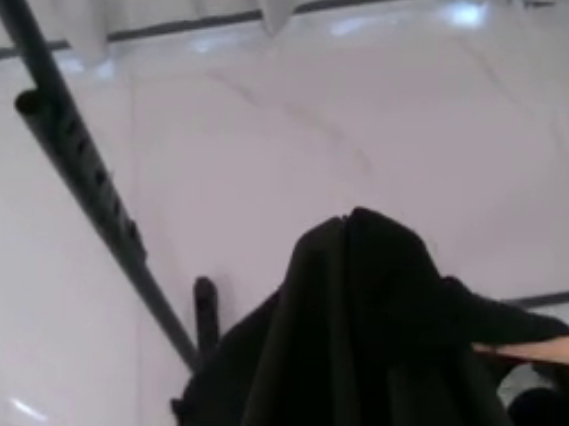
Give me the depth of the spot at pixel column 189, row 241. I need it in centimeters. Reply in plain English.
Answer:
From the lens, the spot at pixel column 189, row 241 is about 133.3 centimeters away.
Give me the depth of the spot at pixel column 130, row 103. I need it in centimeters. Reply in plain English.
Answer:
From the lens, the spot at pixel column 130, row 103 is about 150.1 centimeters away.
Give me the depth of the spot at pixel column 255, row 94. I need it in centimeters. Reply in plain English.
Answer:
From the lens, the spot at pixel column 255, row 94 is about 148.7 centimeters away.
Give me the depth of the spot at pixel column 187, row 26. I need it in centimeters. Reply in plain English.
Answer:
From the lens, the spot at pixel column 187, row 26 is about 157.8 centimeters away.
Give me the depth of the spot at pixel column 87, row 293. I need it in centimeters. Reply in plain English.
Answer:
From the lens, the spot at pixel column 87, row 293 is about 129.4 centimeters away.
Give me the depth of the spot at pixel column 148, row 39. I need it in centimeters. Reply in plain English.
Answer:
From the lens, the spot at pixel column 148, row 39 is about 157.8 centimeters away.
